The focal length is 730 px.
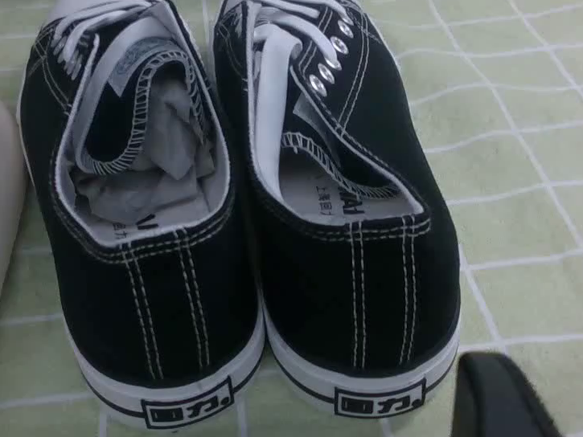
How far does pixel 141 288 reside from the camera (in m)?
0.205

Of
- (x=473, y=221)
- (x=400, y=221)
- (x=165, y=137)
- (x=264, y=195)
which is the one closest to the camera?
(x=400, y=221)

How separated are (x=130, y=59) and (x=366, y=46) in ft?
0.373

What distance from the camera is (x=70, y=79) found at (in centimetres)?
28.3

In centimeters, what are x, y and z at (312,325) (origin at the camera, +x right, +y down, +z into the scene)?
(0.7, 3.4, 22.8)

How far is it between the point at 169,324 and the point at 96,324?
24 mm

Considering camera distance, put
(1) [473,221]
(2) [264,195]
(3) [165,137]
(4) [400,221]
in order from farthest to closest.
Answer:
(1) [473,221] → (3) [165,137] → (2) [264,195] → (4) [400,221]

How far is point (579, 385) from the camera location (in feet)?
0.829

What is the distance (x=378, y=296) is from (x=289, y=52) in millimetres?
117

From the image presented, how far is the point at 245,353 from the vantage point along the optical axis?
0.238m

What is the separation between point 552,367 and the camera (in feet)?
0.849

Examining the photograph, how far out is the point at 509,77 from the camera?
1.298 ft

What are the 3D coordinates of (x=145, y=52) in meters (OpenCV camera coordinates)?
(-0.054, -0.062, 0.271)

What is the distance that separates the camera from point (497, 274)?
29.2 cm

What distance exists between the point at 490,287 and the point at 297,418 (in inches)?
3.70

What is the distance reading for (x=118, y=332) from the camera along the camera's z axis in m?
0.214

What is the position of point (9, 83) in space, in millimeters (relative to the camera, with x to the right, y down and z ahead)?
(-161, -77, 412)

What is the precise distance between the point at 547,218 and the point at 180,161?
0.156m

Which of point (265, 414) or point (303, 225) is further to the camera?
point (265, 414)

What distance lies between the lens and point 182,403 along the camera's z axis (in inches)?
8.94

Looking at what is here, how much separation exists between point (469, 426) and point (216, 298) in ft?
0.397

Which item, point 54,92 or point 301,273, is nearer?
point 301,273

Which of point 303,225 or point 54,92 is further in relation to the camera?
point 54,92
